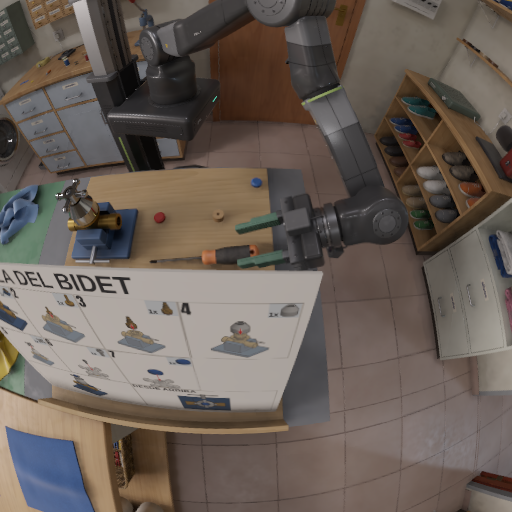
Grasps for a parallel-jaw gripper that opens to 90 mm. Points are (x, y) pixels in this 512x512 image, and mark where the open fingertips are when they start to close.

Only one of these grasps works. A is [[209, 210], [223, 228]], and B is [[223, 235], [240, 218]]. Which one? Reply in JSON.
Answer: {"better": "A", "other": "misses"}

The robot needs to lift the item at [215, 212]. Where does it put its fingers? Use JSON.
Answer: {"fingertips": [[207, 218], [229, 216]]}

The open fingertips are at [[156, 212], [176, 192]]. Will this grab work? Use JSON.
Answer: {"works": false, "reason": "misses"}

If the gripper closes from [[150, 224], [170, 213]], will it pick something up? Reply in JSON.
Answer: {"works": true}

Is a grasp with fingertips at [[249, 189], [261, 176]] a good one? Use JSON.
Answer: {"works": true}

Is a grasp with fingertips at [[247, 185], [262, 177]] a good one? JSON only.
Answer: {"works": true}

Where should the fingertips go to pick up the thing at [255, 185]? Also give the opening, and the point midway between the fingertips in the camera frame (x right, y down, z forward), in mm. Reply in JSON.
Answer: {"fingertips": [[255, 192], [257, 176]], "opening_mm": 47, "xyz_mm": [1, -155, 534]}

